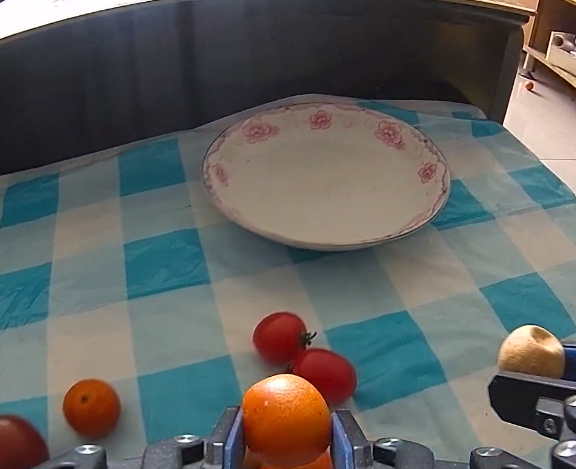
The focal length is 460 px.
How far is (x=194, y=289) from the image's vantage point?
276 millimetres

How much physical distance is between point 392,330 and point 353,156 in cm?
16.5

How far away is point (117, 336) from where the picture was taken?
0.813ft

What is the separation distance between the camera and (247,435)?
4.90 inches

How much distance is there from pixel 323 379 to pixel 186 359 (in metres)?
0.079

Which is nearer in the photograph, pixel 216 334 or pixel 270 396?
pixel 270 396

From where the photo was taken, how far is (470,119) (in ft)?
1.348

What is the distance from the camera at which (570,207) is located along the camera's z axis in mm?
339

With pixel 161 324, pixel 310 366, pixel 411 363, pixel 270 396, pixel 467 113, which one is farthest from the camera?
pixel 467 113

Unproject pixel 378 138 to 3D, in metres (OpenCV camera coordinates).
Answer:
(0.075, -0.081, 0.370)

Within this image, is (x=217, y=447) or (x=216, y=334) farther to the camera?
(x=216, y=334)

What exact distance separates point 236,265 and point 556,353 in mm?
203

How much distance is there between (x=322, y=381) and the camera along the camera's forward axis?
20.8 centimetres

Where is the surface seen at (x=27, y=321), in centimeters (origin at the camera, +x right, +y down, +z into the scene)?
(-16.7, 5.0, 25.3)

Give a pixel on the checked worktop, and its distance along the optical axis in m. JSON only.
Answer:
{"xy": [162, 317], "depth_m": 0.260}

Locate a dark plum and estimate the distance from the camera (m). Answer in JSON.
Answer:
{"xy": [10, 449], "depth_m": 0.158}

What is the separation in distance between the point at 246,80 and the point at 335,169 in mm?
116

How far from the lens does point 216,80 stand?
375 millimetres

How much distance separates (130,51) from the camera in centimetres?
33.2
